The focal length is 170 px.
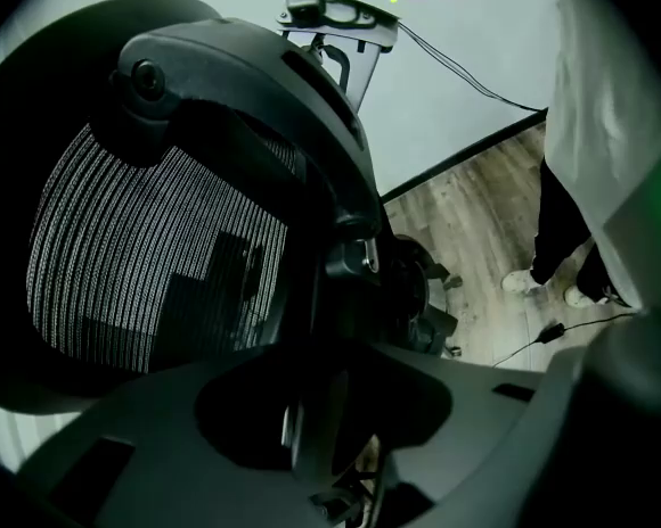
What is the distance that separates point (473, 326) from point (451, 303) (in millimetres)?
161

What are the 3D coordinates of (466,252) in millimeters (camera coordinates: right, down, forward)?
(737, -56, 803)

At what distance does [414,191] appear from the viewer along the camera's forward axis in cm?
109.7

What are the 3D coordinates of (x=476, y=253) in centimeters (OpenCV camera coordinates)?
(77.2, -4.8, 76.1)

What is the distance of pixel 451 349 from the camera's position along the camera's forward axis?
74.4 centimetres

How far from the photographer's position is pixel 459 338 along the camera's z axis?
0.73 m

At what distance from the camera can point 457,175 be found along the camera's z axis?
0.88m

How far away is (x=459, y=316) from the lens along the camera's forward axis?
0.76 meters

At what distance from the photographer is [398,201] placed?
1.18 m

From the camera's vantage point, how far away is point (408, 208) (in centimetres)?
111.5

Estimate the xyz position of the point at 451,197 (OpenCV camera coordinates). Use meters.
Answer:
(0.752, -0.399, 0.901)

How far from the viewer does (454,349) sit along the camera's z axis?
2.411 feet

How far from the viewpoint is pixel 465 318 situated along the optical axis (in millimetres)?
735

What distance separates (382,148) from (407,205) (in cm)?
43.1
